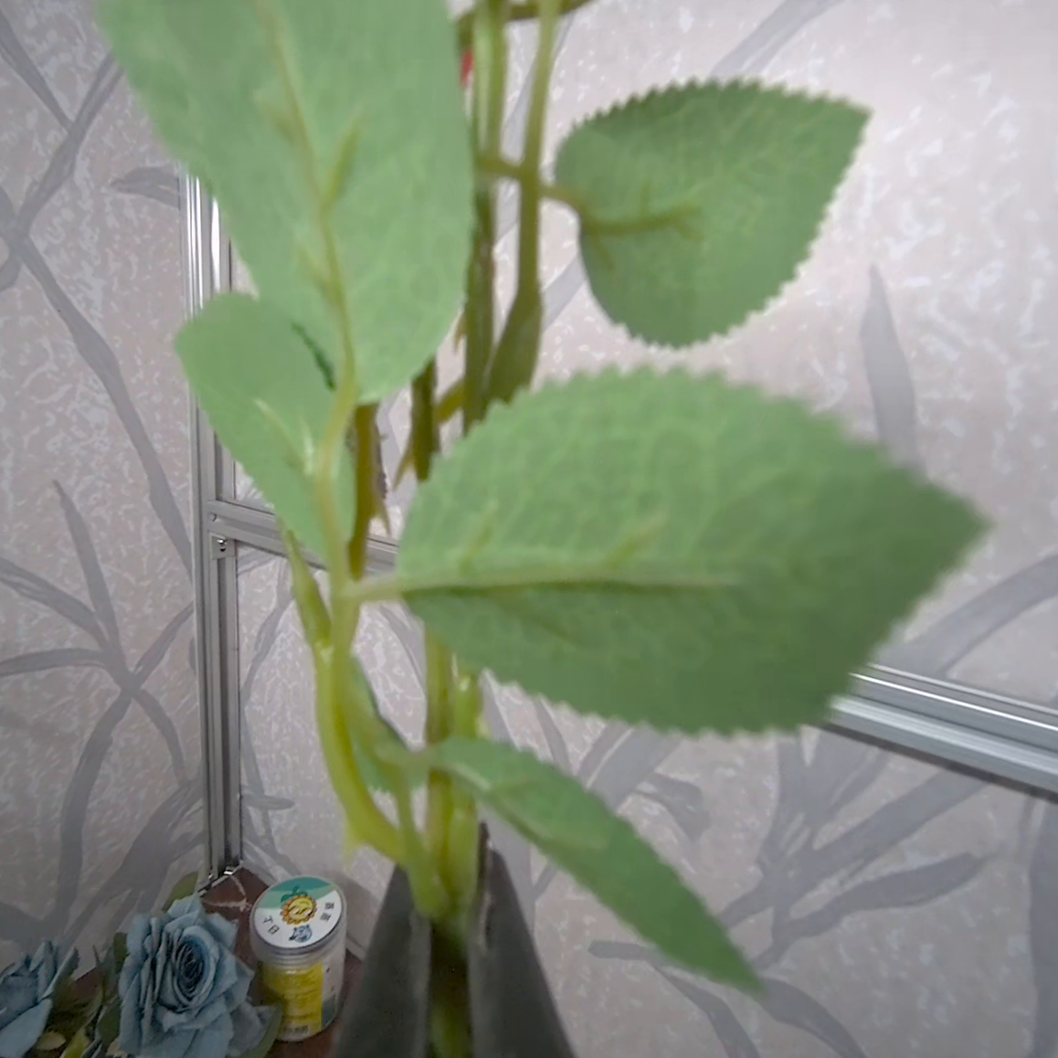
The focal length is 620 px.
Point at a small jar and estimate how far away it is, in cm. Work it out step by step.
Pixel: (299, 953)
Edges: (259, 959), (343, 959)
Span in pixels = 343 - 259 = 84 px
Real span: about 7.2 cm
Distance = focal length * real span / span in pixels = 620 * 7.2 / 84 = 53.1 cm
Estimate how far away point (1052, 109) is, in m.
0.281
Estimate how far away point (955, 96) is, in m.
0.299
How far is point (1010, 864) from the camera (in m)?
0.327
